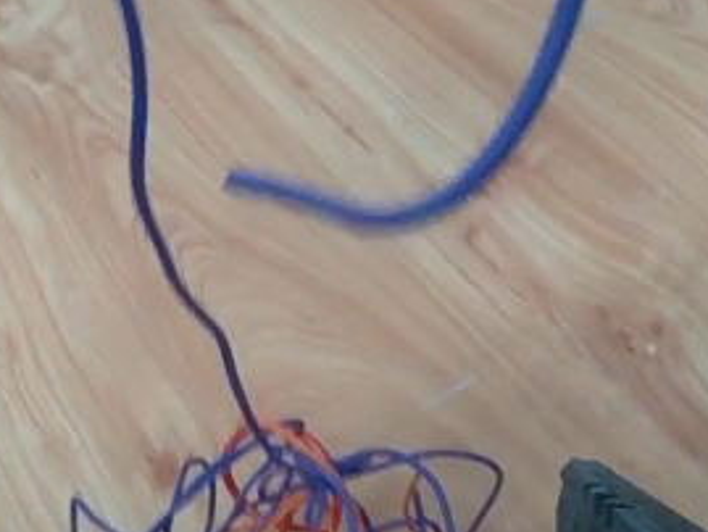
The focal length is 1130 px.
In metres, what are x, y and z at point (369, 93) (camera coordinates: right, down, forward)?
(0.006, -0.071, 0.478)

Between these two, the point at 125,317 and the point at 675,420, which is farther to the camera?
the point at 125,317

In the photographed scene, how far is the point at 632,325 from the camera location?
0.389m

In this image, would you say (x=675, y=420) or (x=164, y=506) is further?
(x=164, y=506)

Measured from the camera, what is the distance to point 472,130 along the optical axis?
0.454 metres

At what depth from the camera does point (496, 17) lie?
19.05 inches

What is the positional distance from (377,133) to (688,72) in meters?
0.122

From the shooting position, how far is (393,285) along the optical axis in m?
0.422

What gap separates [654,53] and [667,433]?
6.38 inches

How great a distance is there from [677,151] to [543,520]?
5.93 inches

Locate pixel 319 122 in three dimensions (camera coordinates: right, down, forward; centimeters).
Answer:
(-1.5, -5.9, 47.6)

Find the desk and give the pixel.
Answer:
(443,59)

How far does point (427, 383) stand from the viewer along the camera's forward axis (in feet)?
1.299

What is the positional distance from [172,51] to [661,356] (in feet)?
0.881

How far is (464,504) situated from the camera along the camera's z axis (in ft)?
1.206

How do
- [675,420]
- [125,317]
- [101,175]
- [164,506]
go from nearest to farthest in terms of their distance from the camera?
[675,420]
[164,506]
[125,317]
[101,175]

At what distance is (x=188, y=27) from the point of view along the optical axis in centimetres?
53.1

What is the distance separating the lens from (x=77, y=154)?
0.503 metres
